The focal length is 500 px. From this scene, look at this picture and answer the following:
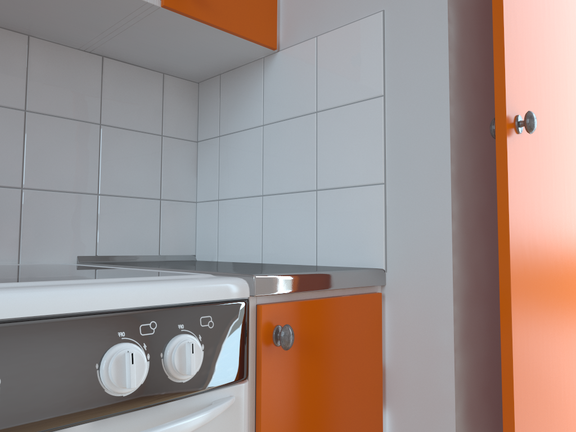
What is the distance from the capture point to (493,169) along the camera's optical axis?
3.53 ft

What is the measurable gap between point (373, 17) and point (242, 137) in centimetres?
48

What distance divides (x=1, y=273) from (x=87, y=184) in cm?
54

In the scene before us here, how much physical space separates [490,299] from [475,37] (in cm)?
55

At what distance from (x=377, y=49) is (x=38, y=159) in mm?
833

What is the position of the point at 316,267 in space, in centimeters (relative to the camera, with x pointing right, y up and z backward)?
(9, -12, -106)

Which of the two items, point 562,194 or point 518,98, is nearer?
point 518,98

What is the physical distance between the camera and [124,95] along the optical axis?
4.49 feet

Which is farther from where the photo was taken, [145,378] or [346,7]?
[346,7]

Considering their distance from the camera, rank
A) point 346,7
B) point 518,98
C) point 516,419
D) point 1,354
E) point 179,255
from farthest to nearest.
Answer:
1. point 179,255
2. point 346,7
3. point 518,98
4. point 516,419
5. point 1,354

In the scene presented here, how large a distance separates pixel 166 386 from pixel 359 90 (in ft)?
2.44

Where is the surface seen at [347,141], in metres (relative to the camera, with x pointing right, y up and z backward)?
(0.17, 0.15, -1.11)

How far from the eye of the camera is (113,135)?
134 centimetres

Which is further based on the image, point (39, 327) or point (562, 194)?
point (562, 194)

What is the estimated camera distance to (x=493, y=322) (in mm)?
1038

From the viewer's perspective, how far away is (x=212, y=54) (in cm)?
132

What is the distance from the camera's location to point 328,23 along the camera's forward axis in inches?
46.4

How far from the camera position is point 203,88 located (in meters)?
1.52

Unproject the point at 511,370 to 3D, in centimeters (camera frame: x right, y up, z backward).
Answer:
(39, -27, -83)

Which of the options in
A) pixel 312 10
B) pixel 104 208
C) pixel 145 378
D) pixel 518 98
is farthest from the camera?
pixel 104 208

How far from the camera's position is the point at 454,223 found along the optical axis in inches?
36.9

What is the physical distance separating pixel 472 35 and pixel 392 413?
79 centimetres

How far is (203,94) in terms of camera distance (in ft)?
4.99
